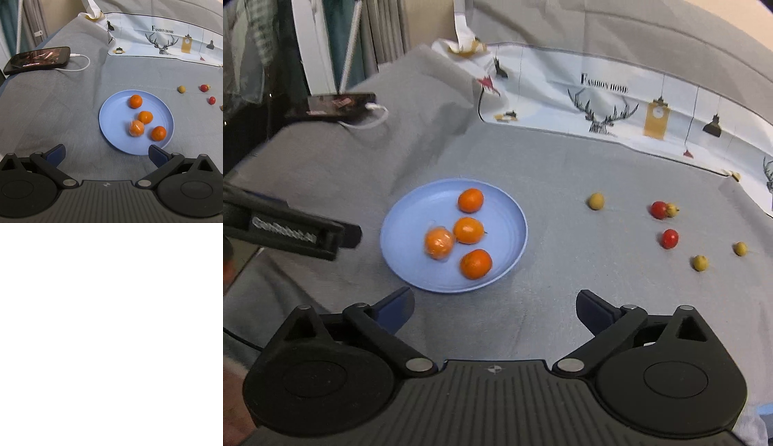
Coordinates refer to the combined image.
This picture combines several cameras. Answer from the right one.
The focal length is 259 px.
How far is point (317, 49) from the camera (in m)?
0.654
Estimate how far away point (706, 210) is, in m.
0.400
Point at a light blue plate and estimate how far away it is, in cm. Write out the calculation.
Position in the image: (501, 219)
Edge pixels: (379, 243), (527, 228)
Apparent span = sqrt((527 - 379)^2 + (243 - 228)^2) = 149 px
Real span: about 19.9 cm
Depth = focal length * real span / apparent span = 259 * 19.9 / 149 = 34.6 cm
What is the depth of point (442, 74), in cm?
44.1
